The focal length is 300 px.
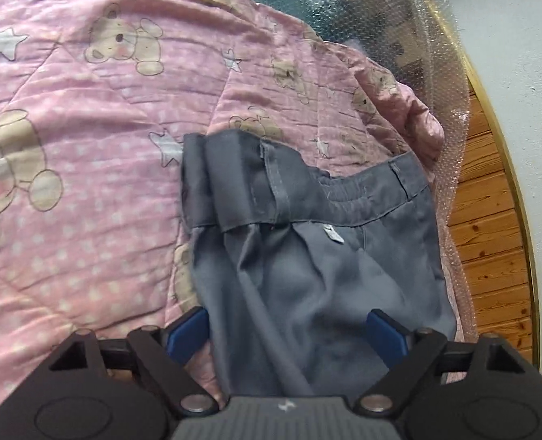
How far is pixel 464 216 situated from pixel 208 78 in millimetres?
624

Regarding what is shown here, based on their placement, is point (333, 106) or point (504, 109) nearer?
point (333, 106)

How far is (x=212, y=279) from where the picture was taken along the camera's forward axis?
0.515 ft

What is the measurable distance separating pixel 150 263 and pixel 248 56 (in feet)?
0.693

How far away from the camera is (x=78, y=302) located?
10.7 cm

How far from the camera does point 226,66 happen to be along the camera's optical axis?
0.228 m

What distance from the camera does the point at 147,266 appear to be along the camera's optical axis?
139 mm

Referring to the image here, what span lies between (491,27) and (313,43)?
0.511 meters

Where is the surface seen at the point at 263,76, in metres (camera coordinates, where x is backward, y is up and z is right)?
(-0.265, 0.137, -0.008)

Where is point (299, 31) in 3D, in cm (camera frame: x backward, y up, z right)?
(-34.6, 25.2, 3.4)

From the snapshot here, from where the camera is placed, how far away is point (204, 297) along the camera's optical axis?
0.498 feet

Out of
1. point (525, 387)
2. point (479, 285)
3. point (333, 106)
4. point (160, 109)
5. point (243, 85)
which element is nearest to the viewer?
point (525, 387)

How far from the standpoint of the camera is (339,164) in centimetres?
32.8

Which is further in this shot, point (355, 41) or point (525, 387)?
point (355, 41)

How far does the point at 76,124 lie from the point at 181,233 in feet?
0.273

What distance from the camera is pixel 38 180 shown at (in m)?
0.105

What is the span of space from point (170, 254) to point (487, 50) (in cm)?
76.0

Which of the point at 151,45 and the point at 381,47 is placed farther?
the point at 381,47

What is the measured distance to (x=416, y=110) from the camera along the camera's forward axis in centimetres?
48.5

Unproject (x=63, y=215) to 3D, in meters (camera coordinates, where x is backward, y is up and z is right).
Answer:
(-0.112, 0.004, -0.093)

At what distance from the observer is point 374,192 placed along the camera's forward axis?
323mm

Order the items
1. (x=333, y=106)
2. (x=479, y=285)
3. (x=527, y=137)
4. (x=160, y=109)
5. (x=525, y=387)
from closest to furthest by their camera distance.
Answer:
1. (x=525, y=387)
2. (x=160, y=109)
3. (x=333, y=106)
4. (x=527, y=137)
5. (x=479, y=285)

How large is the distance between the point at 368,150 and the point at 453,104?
30.0cm
